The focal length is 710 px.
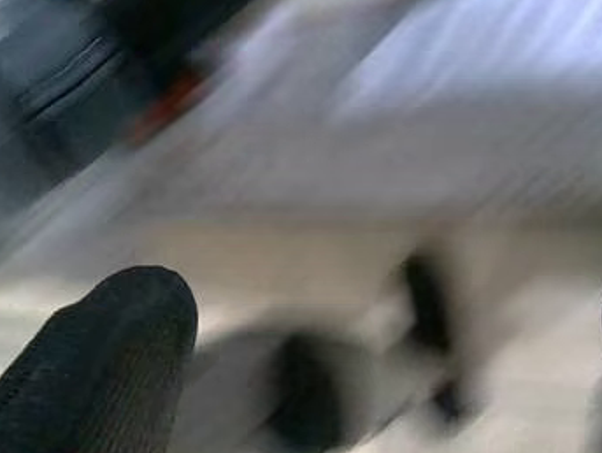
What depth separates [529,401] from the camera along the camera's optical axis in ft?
2.235

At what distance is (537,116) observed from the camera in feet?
0.909

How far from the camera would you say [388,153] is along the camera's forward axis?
33.5 cm

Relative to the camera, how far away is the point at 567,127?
282mm

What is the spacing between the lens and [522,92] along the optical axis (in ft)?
0.883

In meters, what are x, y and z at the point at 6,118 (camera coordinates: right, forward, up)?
(-0.082, 0.207, 0.030)

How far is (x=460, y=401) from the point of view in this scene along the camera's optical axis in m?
0.710

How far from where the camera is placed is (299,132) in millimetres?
333

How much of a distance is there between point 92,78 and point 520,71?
155mm

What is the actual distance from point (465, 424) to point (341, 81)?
50.4cm

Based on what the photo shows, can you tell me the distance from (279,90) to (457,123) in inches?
3.23

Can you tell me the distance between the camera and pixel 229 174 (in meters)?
0.403

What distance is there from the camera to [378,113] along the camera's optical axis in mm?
304

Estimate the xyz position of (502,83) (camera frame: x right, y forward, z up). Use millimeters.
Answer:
(79, 271, 56)

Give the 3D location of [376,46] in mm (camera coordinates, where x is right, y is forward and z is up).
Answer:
(31, 292, 74)

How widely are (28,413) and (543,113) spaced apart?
248 millimetres
